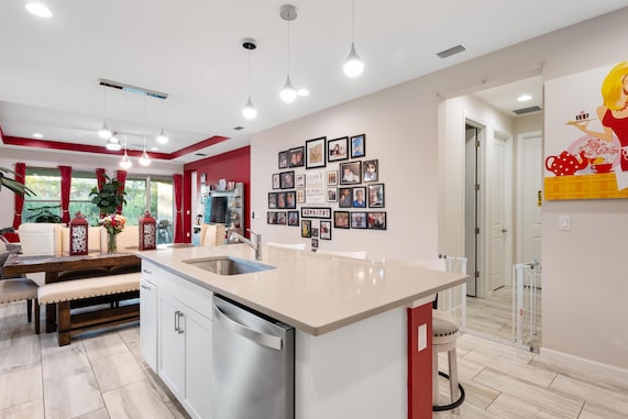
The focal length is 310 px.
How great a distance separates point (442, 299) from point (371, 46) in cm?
260

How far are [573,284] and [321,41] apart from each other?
2818 mm

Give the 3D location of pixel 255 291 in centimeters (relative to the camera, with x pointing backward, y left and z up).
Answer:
(-132, 25, -35)

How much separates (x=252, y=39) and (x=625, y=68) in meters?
2.76

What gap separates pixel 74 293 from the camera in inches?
109

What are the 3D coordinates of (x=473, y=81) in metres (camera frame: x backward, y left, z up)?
(-3.02, -1.51, 1.21)

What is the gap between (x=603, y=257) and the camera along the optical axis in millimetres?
2367

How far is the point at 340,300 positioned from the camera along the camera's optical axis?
1.20 metres

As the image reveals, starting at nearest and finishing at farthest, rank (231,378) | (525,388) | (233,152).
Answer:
(231,378), (525,388), (233,152)

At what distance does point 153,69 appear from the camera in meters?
3.16

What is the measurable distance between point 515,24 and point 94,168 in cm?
915

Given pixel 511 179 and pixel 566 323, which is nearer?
pixel 566 323

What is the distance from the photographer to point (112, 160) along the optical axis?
8.15 m

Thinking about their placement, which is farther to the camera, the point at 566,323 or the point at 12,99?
the point at 12,99

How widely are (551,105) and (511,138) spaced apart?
2.77 m

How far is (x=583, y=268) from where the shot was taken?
2454 mm

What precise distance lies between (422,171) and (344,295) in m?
2.45

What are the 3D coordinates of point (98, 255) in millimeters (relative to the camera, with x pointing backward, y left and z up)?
(-3178, 2237, -480)

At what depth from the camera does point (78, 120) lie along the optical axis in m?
5.27

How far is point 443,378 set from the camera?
2309mm

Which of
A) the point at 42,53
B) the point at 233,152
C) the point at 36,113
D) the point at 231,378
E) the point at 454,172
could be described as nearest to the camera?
the point at 231,378

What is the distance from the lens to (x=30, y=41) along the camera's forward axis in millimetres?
2569

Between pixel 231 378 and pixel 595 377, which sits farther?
pixel 595 377
